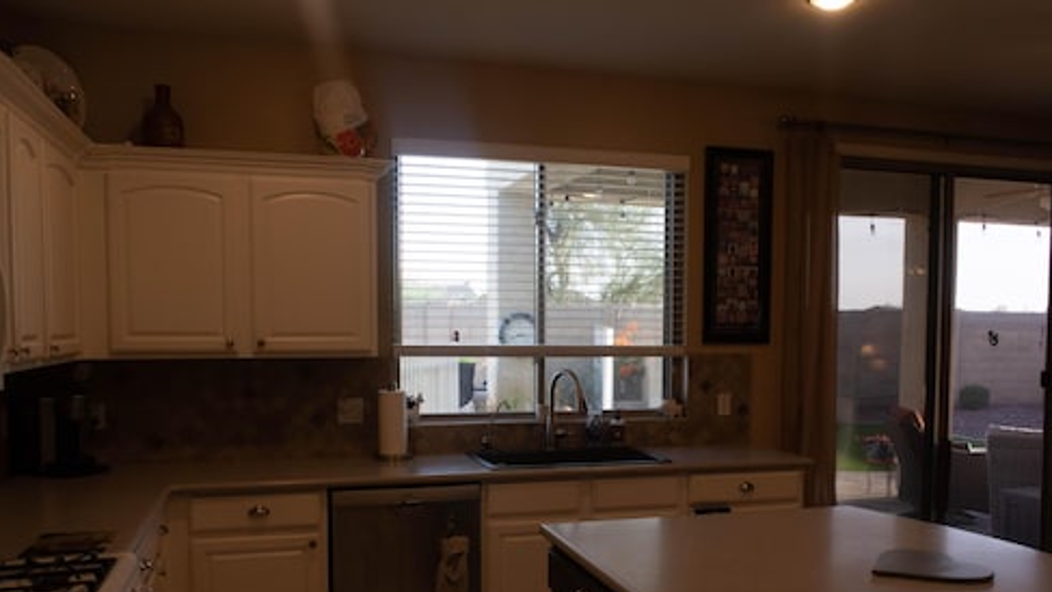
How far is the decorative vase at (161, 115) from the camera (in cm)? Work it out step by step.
Edge pixels: (161, 82), (161, 147)
Real span ≈ 25.4 cm
Apparent span = 147 - 82 = 65 px
Focal length ≈ 950 px
Depth = focal length · real span / apparent span = 950 · 25.4 / 65 = 371.2 cm
